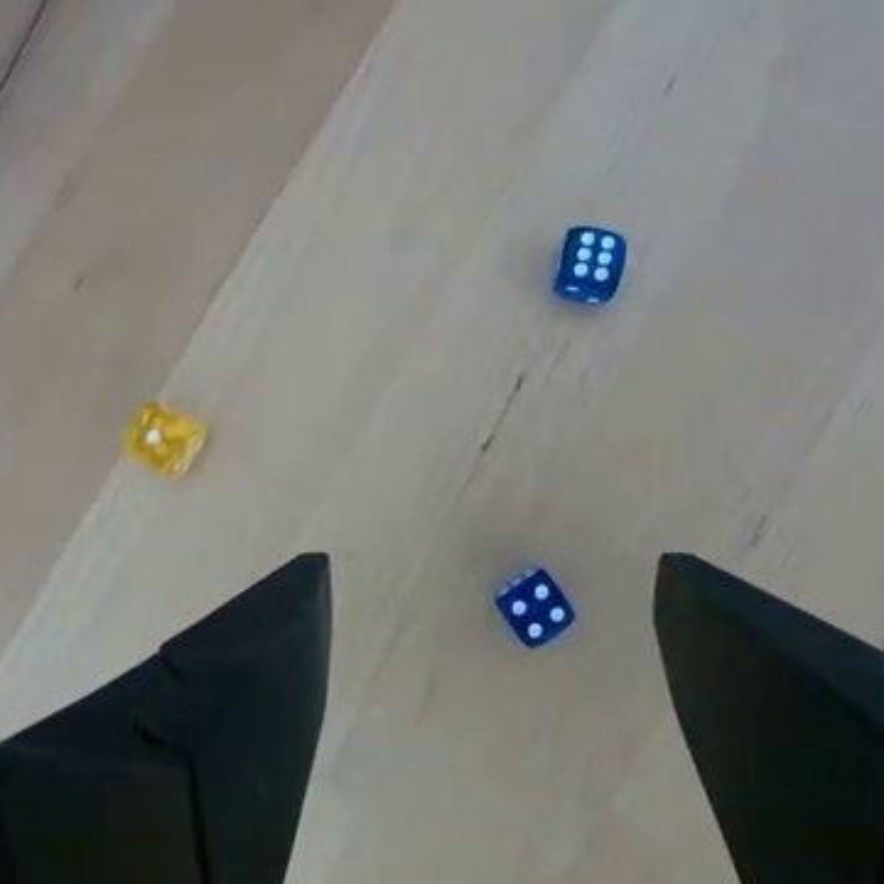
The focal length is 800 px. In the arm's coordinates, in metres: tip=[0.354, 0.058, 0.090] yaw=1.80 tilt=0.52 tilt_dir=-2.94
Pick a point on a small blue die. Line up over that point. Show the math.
Small blue die: pixel (534, 610)
Going straight down, the gripper lands at: (451, 588)
Error right in the picture: about 0.017 m
Error up in the picture: about -0.005 m
Picture right, in the arm's axes = (cos(yaw), sin(yaw)) = (cos(1.80), sin(1.80)) = (-0.227, 0.974)
Picture up, in the arm's axes = (-sin(yaw), cos(yaw)) = (-0.974, -0.227)
Move = error right * picture right + error up * picture up = 0.017 * (-0.227, 0.974) + (-0.005) * (-0.974, -0.227) = (0.001, 0.018) m
Goal = tip + move = (0.354, 0.058) + (0.001, 0.018) = (0.355, 0.076) m
Distance to move = sqrt(0.001^2 + 0.018^2) = 0.018 m
Lined up before moving (within 0.02 m)? 0.018 < 0.02, so yes
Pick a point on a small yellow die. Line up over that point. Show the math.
Small yellow die: pixel (165, 440)
Going straight down, the gripper lands at: (451, 588)
Error right in the picture: about -0.066 m
Error up in the picture: about 0.034 m
Picture right, in the arm's axes = (cos(yaw), sin(yaw)) = (cos(1.80), sin(1.80)) = (-0.227, 0.974)
Picture up, in the arm's axes = (-sin(yaw), cos(yaw)) = (-0.974, -0.227)
Move = error right * picture right + error up * picture up = -0.066 * (-0.227, 0.974) + 0.034 * (-0.974, -0.227) = (-0.018, -0.072) m
Goal = tip + move = (0.354, 0.058) + (-0.018, -0.072) = (0.336, -0.014) m
Distance to move = sqrt((-0.018)^2 + (-0.072)^2) = 0.074 m
Lined up before moving (within 0.02 m)? 0.074 >= 0.02, so no
